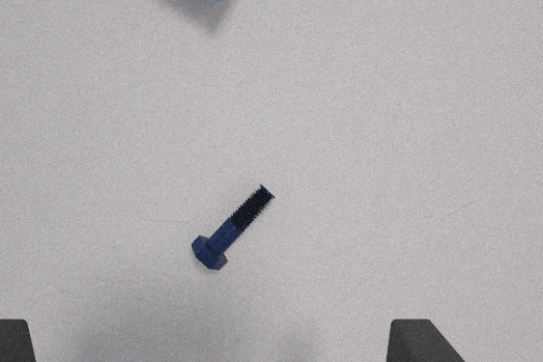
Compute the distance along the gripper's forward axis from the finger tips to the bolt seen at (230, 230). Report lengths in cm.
5.6 cm.

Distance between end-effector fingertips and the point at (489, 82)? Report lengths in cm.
13.8 cm.

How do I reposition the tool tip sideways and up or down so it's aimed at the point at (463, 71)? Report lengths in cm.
Right: 8.8 cm / up: 5.5 cm.

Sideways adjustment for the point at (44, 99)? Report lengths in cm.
Left: 6.9 cm.

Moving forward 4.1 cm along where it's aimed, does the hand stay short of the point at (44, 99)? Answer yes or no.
Yes.

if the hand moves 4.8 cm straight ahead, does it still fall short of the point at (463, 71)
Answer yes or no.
Yes.

